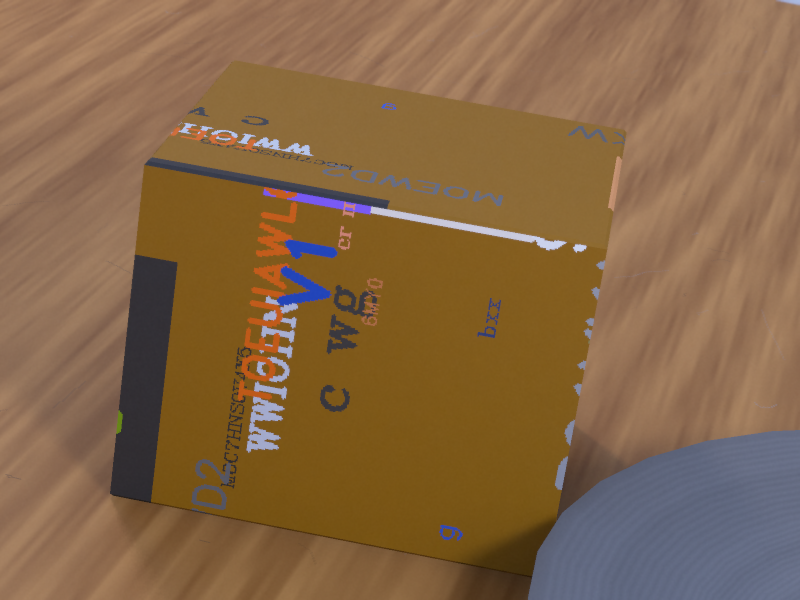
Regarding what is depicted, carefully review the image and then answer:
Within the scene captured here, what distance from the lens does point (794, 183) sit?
84.1 centimetres

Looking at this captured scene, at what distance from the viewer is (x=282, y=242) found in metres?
0.498

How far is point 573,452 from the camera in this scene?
0.588 meters

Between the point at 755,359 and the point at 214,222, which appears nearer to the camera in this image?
the point at 214,222

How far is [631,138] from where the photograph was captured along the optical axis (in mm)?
865

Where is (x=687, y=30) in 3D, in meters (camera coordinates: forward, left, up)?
(1.043, -0.137, 0.128)

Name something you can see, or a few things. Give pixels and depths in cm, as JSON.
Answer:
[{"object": "box", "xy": [364, 314], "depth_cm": 50.1}]

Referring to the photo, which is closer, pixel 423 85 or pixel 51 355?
pixel 51 355

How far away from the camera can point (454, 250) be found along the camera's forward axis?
49.3 cm

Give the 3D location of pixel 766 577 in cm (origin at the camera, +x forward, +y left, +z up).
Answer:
(51.8, -8.6, -6.5)

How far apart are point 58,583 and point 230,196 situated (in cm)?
9.4

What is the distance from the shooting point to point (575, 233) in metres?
0.492

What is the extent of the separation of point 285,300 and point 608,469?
0.121 metres

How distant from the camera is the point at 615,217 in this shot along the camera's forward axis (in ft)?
2.537

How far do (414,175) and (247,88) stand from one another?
0.067 m

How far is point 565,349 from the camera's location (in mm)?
497

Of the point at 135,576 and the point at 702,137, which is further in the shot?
the point at 702,137

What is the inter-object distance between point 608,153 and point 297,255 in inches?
3.79
